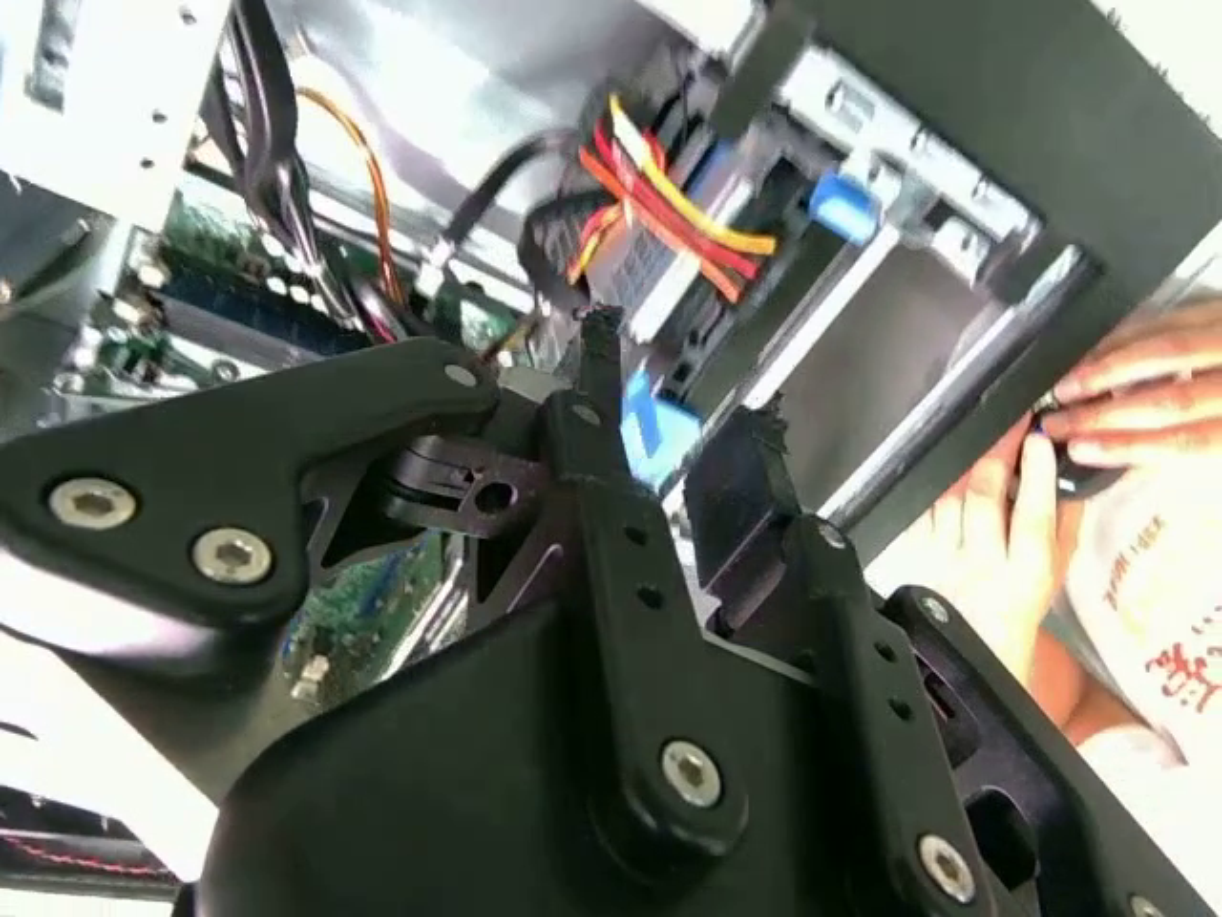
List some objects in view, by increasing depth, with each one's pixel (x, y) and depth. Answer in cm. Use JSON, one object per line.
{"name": "black cable", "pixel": [548, 281], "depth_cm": 18.4}
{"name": "orange wire", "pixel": [718, 277], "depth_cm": 19.3}
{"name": "black cable", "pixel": [272, 180], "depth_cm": 22.4}
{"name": "orange wire", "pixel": [610, 224], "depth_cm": 26.5}
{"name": "black cable", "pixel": [482, 199], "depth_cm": 27.1}
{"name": "orange wire", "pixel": [390, 279], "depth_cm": 28.7}
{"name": "green circuit board", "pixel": [207, 232], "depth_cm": 30.1}
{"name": "green circuit board", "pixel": [359, 619], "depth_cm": 43.6}

